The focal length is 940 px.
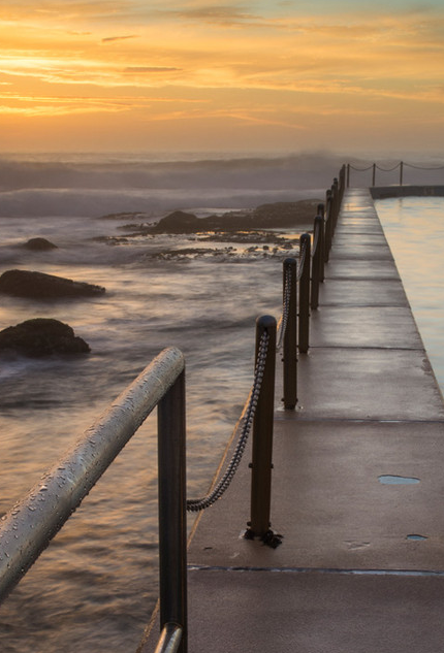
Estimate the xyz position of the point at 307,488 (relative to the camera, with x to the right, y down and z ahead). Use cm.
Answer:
(44, 83, 490)

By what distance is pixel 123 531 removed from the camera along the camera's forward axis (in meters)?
7.19

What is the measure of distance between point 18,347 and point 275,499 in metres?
10.1

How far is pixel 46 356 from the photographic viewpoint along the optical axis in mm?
14252

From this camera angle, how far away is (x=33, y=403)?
12.1 metres

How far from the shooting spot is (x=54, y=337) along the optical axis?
14430 millimetres

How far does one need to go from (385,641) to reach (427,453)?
2.27 m

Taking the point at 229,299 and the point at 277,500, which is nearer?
the point at 277,500

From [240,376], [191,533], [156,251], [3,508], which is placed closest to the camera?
[191,533]

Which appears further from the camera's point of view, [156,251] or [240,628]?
[156,251]

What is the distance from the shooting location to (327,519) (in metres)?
4.47

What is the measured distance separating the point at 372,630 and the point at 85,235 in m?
47.5

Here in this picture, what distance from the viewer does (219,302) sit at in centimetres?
2153

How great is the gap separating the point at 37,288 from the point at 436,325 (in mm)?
12508

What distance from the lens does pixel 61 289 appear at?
22.5 meters

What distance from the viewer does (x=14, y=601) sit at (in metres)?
5.92

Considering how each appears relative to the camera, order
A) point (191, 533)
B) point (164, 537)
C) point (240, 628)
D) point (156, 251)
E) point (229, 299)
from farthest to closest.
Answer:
point (156, 251) → point (229, 299) → point (191, 533) → point (240, 628) → point (164, 537)

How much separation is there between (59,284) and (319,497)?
18.5m

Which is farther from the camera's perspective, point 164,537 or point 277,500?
point 277,500

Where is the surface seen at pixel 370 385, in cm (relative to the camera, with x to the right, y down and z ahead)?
(112, 44, 716)

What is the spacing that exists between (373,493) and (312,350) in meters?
3.65

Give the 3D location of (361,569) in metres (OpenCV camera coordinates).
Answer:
(0.57, 0.99, 3.92)

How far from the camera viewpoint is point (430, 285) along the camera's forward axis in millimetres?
15352
